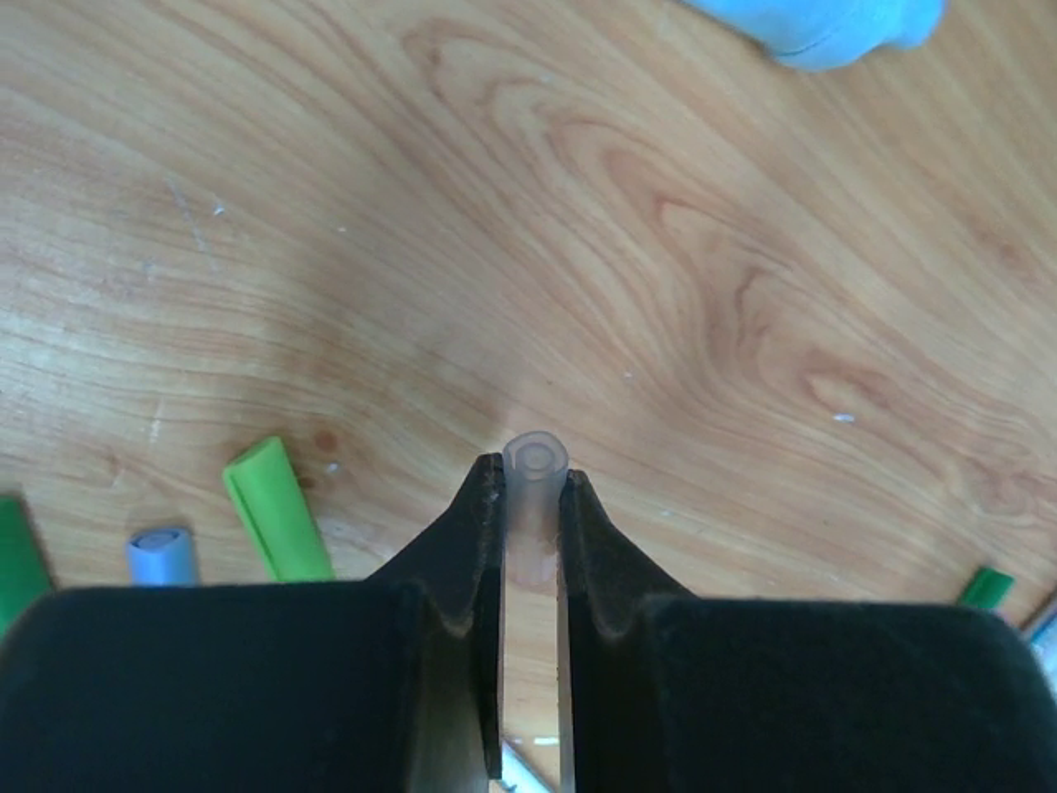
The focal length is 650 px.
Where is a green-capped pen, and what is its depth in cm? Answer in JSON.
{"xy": [266, 494], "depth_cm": 14.3}
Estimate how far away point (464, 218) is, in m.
0.158
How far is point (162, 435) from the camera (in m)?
0.140
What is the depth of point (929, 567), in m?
0.279
